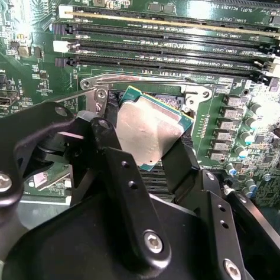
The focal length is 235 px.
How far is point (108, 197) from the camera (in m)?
0.08
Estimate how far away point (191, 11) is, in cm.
15.5
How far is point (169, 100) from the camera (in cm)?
18.4
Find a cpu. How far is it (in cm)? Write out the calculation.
Pixel: (148, 125)
Endpoints: (117, 116), (172, 145)
Size in pixels = sqrt((172 - 117)^2 + (145 - 116)^2) = 62 px
Physical size: about 3.9 cm
Distance = focal length * physical size / size in pixels = 235 * 3.9 / 62 = 14.8 cm
